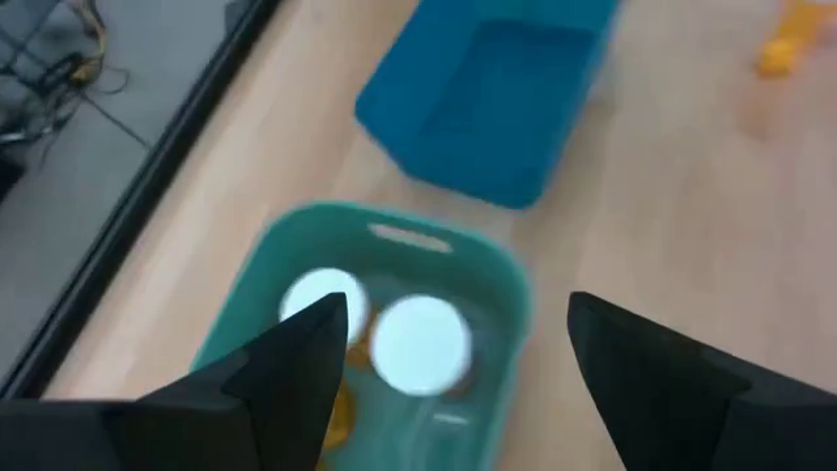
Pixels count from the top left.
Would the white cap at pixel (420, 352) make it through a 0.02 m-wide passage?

No.

